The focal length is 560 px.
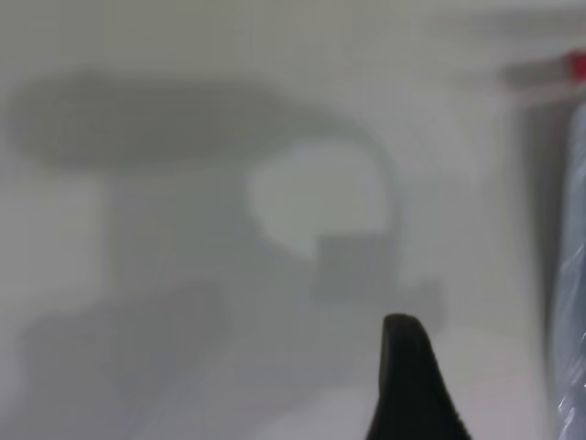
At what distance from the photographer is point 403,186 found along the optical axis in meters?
0.24

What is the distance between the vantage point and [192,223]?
0.21 m

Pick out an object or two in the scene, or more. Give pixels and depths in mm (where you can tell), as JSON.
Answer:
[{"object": "red zipper", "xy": [579, 67]}, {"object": "pale table", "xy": [184, 274], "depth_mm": 215}, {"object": "clear bag", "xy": [569, 274]}]

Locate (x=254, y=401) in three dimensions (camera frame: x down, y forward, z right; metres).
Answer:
(0.069, 0.223, -0.018)

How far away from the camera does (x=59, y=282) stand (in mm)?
204

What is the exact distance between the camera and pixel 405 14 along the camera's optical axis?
23.2cm

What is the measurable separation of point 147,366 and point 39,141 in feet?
0.30

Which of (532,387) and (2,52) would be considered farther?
(532,387)

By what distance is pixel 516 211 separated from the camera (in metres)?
0.25

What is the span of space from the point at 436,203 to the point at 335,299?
60 mm

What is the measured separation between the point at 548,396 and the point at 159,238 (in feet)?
0.61

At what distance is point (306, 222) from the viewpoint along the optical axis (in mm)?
226

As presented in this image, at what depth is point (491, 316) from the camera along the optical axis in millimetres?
248

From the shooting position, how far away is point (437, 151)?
9.40 inches

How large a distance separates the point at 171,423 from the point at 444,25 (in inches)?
7.64

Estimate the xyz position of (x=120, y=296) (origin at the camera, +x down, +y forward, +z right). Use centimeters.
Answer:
(2.6, 21.0, -6.6)
